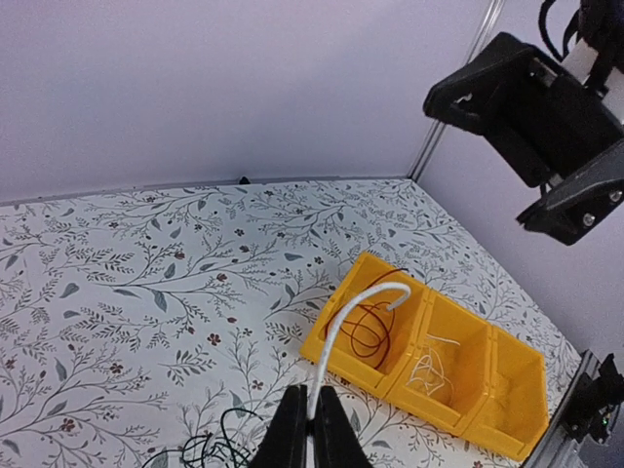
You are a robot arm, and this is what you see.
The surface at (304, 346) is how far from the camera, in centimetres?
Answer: 38.5
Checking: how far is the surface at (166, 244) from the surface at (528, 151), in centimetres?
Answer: 47.8
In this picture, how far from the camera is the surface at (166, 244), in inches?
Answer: 18.9
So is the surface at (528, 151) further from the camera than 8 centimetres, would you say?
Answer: yes
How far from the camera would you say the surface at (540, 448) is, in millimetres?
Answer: 365
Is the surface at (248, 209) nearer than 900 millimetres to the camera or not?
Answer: yes
